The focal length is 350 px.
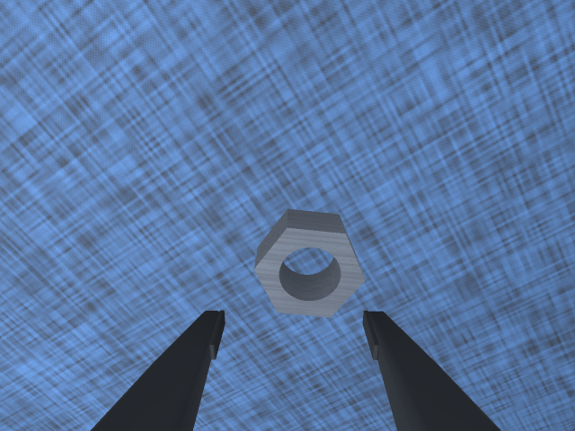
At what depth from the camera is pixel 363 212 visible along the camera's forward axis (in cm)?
15.2

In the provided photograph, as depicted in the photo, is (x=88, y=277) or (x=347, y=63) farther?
(x=88, y=277)

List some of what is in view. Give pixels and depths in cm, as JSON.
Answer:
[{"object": "nut", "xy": [314, 286], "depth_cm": 15.3}]

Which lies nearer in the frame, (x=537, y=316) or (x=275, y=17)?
(x=275, y=17)

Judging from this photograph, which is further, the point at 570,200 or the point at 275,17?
the point at 570,200

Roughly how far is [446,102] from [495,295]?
94 mm

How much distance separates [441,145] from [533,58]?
0.138 feet

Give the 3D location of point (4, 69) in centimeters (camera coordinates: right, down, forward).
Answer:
(-10.5, -5.4, 13.2)

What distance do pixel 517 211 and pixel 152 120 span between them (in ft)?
0.51

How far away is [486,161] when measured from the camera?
14.3 cm

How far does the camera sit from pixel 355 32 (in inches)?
4.97

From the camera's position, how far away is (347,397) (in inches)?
7.53

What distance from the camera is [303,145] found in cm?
14.1

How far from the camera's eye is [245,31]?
12.6 cm

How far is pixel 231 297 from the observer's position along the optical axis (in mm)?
168

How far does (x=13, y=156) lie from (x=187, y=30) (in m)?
0.09

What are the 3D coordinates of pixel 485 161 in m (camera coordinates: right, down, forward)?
(0.080, -0.022, 0.143)

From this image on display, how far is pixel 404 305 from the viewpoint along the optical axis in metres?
0.17
